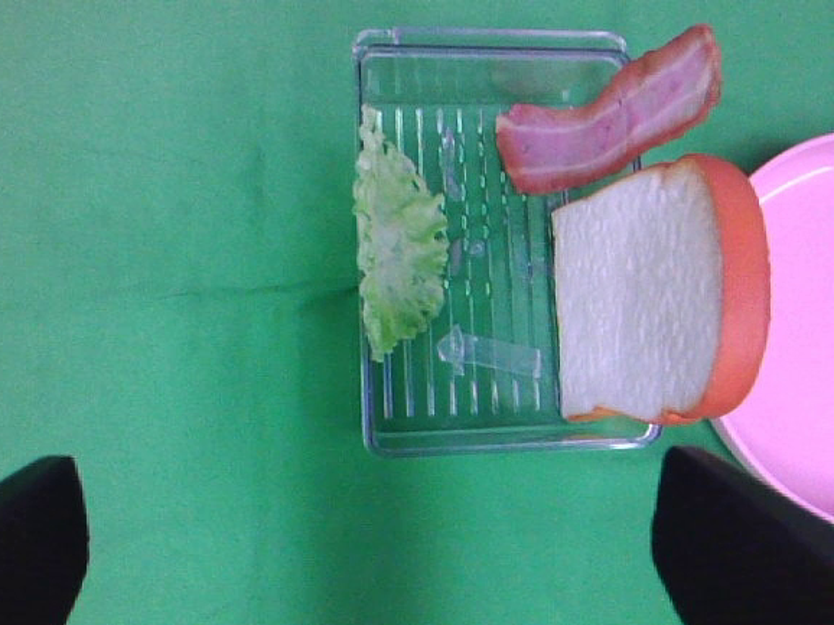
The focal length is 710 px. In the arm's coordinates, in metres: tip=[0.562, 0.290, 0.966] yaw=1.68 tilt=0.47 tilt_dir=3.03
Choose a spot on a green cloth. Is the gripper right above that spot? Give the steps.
Green cloth: at (133, 231)
Going straight down, the gripper lands at: (306, 424)
Error right in the picture ≈ -0.086 m
Error up in the picture ≈ 0.094 m
Picture right, in the arm's axes = (cos(yaw), sin(yaw)) = (cos(1.68), sin(1.68)) = (-0.109, 0.994)
Picture up, in the arm's axes = (-sin(yaw), cos(yaw)) = (-0.994, -0.109)
Move = error right · picture right + error up · picture up = -0.086 · (-0.109, 0.994) + 0.094 · (-0.994, -0.109) = (-0.084, -0.096) m
Goal = tip + move = (0.562, 0.290) + (-0.084, -0.096) = (0.478, 0.194) m
Length of the move = √((-0.084)² + (-0.096)²) = 0.128 m
Lined up (within 0.02 m)? 0.128 ≥ 0.02, so no
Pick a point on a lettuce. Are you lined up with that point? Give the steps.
Lettuce: at (403, 256)
Going straight down, the gripper lands at: (306, 424)
Error right in the picture ≈ 0.048 m
Error up in the picture ≈ 0.085 m
Picture right, in the arm's axes = (cos(yaw), sin(yaw)) = (cos(1.68), sin(1.68)) = (-0.109, 0.994)
Picture up, in the arm's axes = (-sin(yaw), cos(yaw)) = (-0.994, -0.109)
Move = error right · picture right + error up · picture up = 0.048 · (-0.109, 0.994) + 0.085 · (-0.994, -0.109) = (-0.090, 0.038) m
Goal = tip + move = (0.562, 0.290) + (-0.090, 0.038) = (0.472, 0.328) m
Length of the move = √((-0.090)² + 0.038²) = 0.098 m
Lined up (within 0.02 m)? 0.098 ≥ 0.02, so no
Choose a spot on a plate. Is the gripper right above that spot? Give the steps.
Plate: at (778, 433)
Going straight down, the gripper lands at: (306, 424)
Error right in the picture ≈ 0.242 m
Error up in the picture ≈ -0.002 m
Picture right, in the arm's axes = (cos(yaw), sin(yaw)) = (cos(1.68), sin(1.68)) = (-0.109, 0.994)
Picture up, in the arm's axes = (-sin(yaw), cos(yaw)) = (-0.994, -0.109)
Move = error right · picture right + error up · picture up = 0.242 · (-0.109, 0.994) + (-0.002) · (-0.994, -0.109) = (-0.024, 0.241) m
Goal = tip + move = (0.562, 0.290) + (-0.024, 0.241) = (0.538, 0.531) m
Length of the move = √((-0.024)² + 0.241²) = 0.242 m
Lined up (within 0.02 m)? 0.242 ≥ 0.02, so no
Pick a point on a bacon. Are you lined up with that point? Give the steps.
Bacon: at (663, 94)
Going straight down, the gripper lands at: (306, 424)
Error right in the picture ≈ 0.150 m
Error up in the picture ≈ 0.148 m
Picture right, in the arm's axes = (cos(yaw), sin(yaw)) = (cos(1.68), sin(1.68)) = (-0.109, 0.994)
Picture up, in the arm's axes = (-sin(yaw), cos(yaw)) = (-0.994, -0.109)
Move = error right · picture right + error up · picture up = 0.150 · (-0.109, 0.994) + 0.148 · (-0.994, -0.109) = (-0.163, 0.133) m
Goal = tip + move = (0.562, 0.290) + (-0.163, 0.133) = (0.399, 0.423) m
Length of the move = √((-0.163)² + 0.133²) = 0.210 m
Lined up (within 0.02 m)? 0.210 ≥ 0.02, so no
